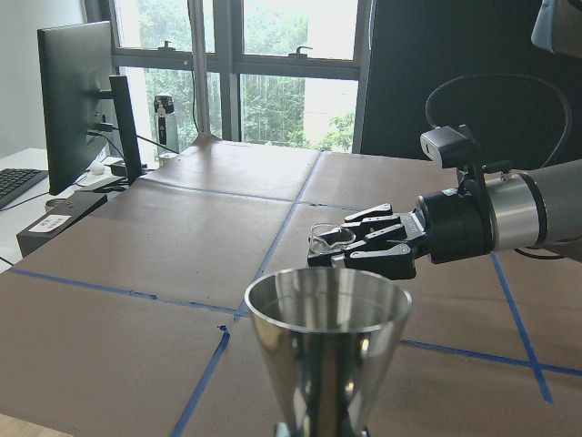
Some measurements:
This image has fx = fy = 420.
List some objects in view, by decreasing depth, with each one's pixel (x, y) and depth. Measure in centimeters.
- clear water bottle: [165, 122], 131.9 cm
- black keyboard: [14, 182], 121.5 cm
- black box: [80, 204], 99.0 cm
- black computer monitor: [76, 69], 89.1 cm

